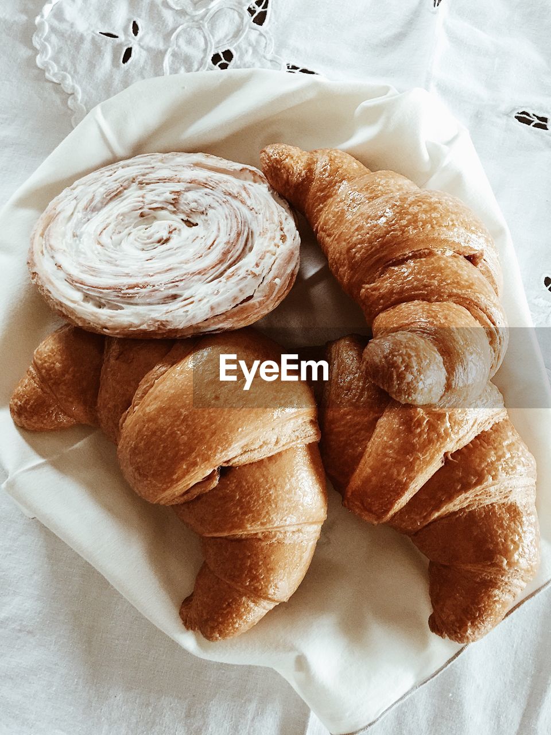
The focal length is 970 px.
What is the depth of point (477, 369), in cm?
34.8
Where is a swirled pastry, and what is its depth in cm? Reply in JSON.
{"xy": [165, 248], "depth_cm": 38.2}
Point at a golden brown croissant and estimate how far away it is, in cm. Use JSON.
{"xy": [197, 454], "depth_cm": 35.6}
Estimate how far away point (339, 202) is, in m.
0.39
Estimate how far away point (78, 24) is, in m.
0.45
